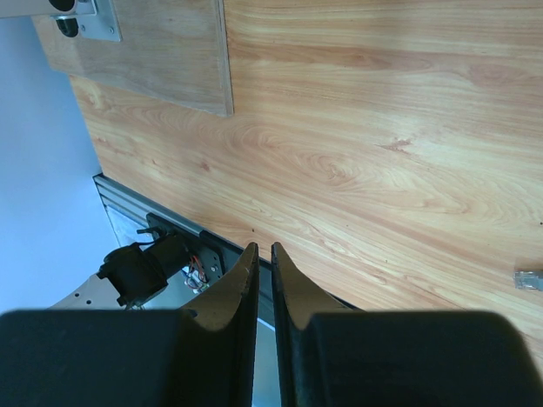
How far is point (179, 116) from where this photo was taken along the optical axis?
43.6cm

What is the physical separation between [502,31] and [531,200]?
11.0cm

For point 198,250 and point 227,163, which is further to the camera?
point 198,250

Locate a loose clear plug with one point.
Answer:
(531, 278)

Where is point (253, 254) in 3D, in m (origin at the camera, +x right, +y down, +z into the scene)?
(-0.007, 0.019, 0.127)

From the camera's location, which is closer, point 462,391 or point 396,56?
point 462,391

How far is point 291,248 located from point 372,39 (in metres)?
0.252

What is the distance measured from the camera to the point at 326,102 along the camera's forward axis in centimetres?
28.8

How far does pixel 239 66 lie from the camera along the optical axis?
1.086 ft

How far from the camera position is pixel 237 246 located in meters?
0.499

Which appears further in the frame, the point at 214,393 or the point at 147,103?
the point at 147,103

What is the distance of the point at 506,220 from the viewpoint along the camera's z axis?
0.787ft

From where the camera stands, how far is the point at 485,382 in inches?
1.18

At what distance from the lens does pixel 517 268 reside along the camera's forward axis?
0.826 feet

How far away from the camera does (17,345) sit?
0.031m

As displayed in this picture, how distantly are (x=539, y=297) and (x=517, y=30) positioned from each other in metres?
0.190

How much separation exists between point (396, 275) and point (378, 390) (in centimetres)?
32.5

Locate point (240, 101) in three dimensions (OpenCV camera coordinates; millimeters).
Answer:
(-32, -107, 353)
